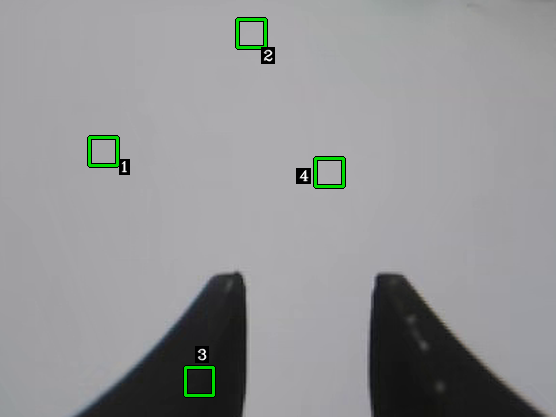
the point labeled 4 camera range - 0.366 m
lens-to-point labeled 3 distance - 0.085 m
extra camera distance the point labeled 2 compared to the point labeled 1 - 0.062 m
